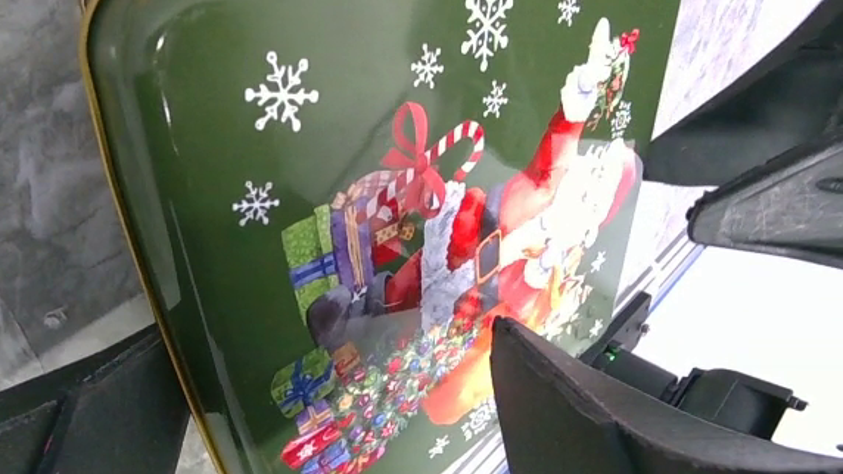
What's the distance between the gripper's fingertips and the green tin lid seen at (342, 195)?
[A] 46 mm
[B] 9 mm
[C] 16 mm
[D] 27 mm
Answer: A
